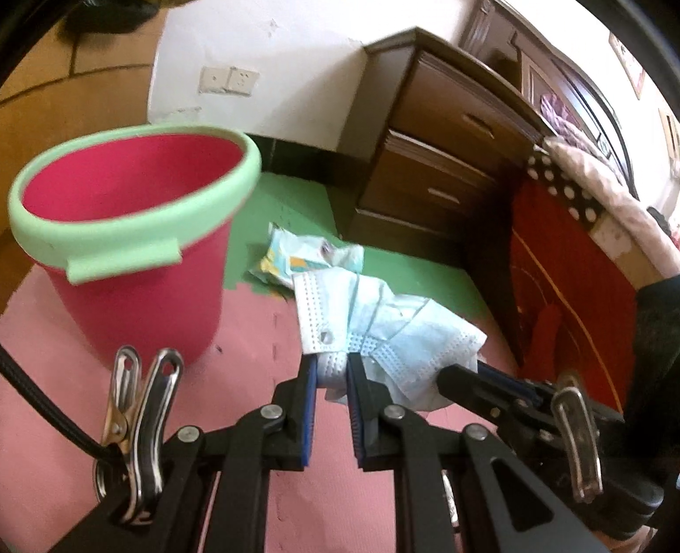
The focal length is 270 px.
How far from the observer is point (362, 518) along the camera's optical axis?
8.87 inches

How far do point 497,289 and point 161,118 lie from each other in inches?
45.54

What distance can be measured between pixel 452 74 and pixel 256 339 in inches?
24.08

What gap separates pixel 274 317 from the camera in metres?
0.417

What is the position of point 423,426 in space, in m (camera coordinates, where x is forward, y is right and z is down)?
(0.069, 0.026, 0.044)

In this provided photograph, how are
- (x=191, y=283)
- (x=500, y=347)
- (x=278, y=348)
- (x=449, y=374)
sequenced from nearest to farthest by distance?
(x=449, y=374) → (x=191, y=283) → (x=278, y=348) → (x=500, y=347)

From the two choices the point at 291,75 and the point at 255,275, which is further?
the point at 291,75

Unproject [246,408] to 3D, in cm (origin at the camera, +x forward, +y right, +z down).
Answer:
(29.3, -11.6, 16.5)

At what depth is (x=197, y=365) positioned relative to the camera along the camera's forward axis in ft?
1.014

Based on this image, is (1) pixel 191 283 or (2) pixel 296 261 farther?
(2) pixel 296 261

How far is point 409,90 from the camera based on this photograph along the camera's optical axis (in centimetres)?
41.9

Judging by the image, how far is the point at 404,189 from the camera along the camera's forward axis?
575 mm

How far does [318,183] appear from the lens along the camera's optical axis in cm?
89.6

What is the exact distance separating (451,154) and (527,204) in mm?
240

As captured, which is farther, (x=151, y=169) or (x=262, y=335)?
(x=262, y=335)

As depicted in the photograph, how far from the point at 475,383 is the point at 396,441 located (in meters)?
0.070

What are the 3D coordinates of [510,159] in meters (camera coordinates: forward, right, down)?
(0.536, 0.434, -0.299)

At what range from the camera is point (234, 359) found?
0.339 meters

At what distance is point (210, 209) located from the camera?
0.516 ft

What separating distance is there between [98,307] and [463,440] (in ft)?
0.793

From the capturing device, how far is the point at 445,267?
750 mm

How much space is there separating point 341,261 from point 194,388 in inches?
13.84

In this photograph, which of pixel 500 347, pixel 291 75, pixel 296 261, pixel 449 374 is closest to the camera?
pixel 449 374
